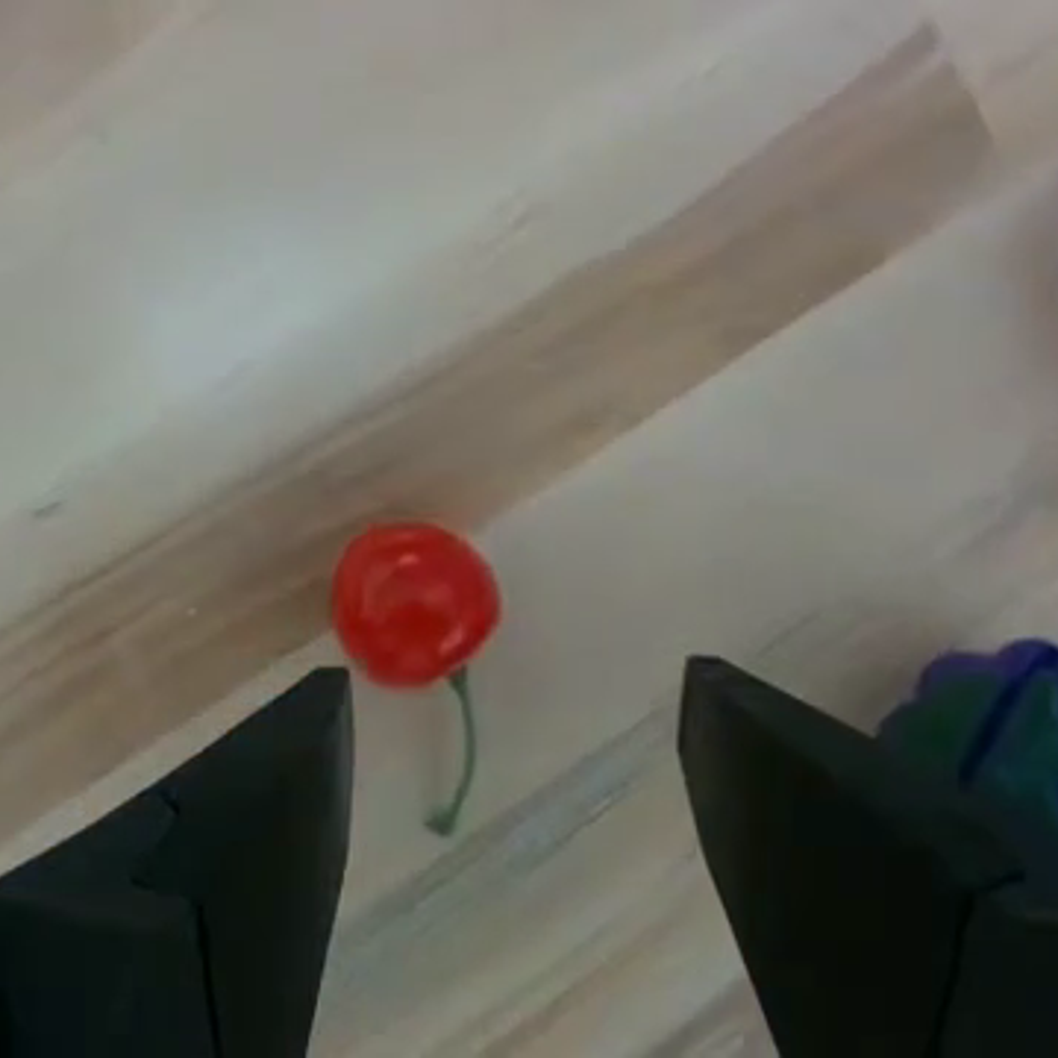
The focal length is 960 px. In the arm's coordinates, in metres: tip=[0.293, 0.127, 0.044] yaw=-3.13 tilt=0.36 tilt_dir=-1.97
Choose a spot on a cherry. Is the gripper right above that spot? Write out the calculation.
Cherry: pixel (415, 603)
Spot straight below the gripper: (458, 660)
Error right in the image ~ -0.006 m
Error up in the image ~ 0.009 m
Image right, in the arm's axes = (cos(yaw), sin(yaw)) = (cos(-3.13), sin(-3.13)) = (-1.000, -0.012)
Image up, in the arm's axes = (-sin(yaw), cos(yaw)) = (0.012, -1.000)
Move = error right * image right + error up * image up = -0.006 * (-1.000, -0.012) + 0.009 * (0.012, -1.000) = (0.006, -0.009) m
New position = tip + move = (0.293, 0.127) + (0.006, -0.009) = (0.299, 0.118) m
Distance to move = sqrt(0.006**2 + (-0.009)**2) = 0.011 m
Lined up (within 0.02 m)? 0.011 < 0.02, so yes
